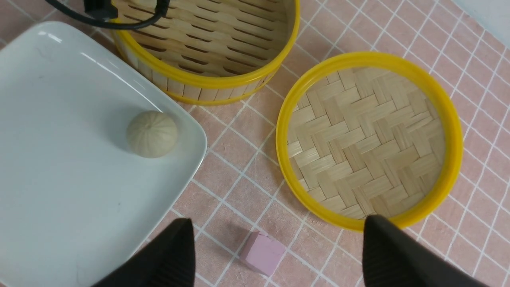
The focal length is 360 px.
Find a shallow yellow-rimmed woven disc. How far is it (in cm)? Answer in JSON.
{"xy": [369, 134], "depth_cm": 47.1}
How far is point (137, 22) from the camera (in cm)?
42.1
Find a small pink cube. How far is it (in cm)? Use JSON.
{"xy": [263, 250], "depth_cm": 38.9}
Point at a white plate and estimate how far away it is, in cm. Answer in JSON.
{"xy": [89, 195], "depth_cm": 38.7}
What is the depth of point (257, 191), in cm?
43.9
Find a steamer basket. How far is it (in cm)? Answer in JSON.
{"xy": [209, 54], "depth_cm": 44.3}
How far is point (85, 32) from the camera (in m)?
0.433
